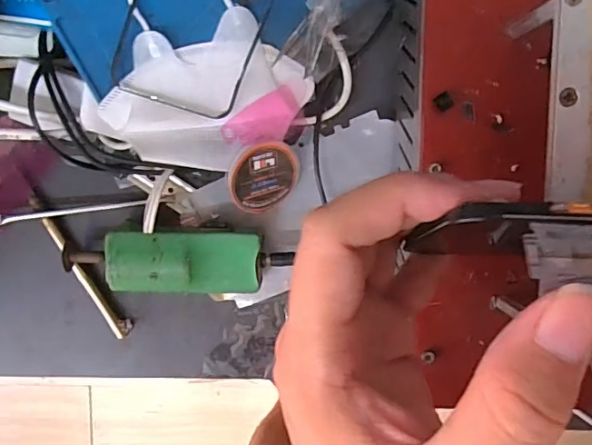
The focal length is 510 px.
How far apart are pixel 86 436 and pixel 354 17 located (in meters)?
1.181

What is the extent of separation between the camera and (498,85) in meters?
0.266

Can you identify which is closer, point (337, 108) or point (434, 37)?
point (434, 37)

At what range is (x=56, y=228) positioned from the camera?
13.70 inches

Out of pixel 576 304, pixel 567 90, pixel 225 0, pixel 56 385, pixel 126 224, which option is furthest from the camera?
pixel 56 385

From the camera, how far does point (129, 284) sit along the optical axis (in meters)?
0.324

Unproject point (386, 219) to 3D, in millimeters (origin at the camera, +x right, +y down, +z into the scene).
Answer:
(27, -1, 157)

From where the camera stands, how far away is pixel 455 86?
0.268m

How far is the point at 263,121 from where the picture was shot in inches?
12.52

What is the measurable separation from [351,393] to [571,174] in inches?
5.38

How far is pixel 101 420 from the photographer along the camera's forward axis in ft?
3.929

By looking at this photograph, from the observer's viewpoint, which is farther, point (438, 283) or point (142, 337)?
point (142, 337)

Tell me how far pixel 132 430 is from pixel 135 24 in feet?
3.732

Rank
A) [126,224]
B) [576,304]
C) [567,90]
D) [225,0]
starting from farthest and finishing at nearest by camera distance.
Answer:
[126,224], [225,0], [567,90], [576,304]

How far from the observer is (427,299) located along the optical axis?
21.7cm

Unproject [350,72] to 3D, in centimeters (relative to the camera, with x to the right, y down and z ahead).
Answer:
(3.5, -9.8, 33.6)

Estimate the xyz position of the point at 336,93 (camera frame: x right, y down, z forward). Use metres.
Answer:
(0.027, -0.086, 0.340)

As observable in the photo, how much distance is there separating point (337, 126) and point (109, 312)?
7.88 inches

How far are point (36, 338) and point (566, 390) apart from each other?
1.134 ft

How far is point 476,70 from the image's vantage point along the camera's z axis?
10.49 inches

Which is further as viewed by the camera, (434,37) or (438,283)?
(434,37)

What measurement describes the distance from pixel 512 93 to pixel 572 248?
5.88 inches

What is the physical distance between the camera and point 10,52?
31.5cm
